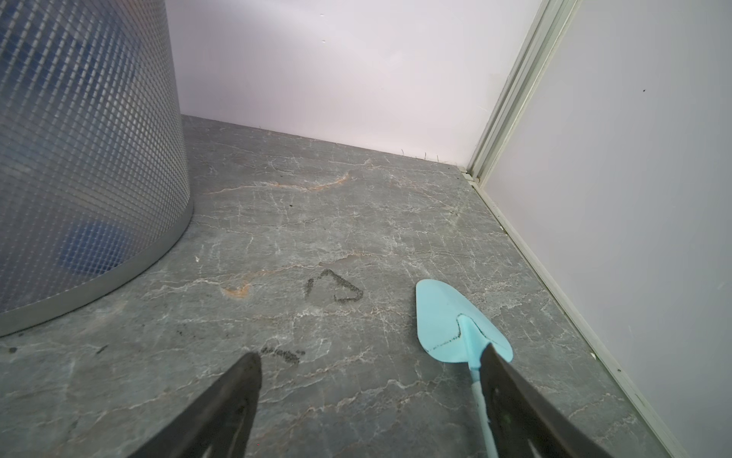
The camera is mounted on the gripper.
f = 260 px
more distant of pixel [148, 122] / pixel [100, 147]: pixel [148, 122]
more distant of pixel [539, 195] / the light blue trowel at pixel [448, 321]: pixel [539, 195]
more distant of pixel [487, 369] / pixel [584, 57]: pixel [584, 57]
